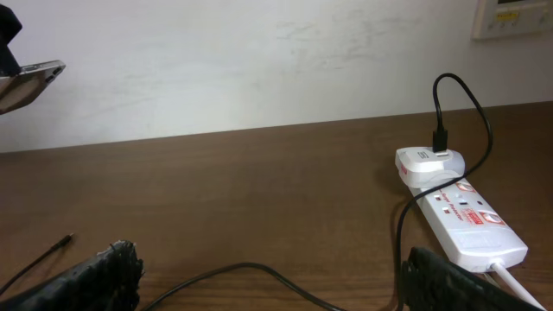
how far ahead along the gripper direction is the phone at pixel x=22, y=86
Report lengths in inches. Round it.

7 inches.

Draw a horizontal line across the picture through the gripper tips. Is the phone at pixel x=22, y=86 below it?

No.

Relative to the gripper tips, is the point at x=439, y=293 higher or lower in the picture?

Lower.

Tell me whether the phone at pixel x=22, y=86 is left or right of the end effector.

Left.

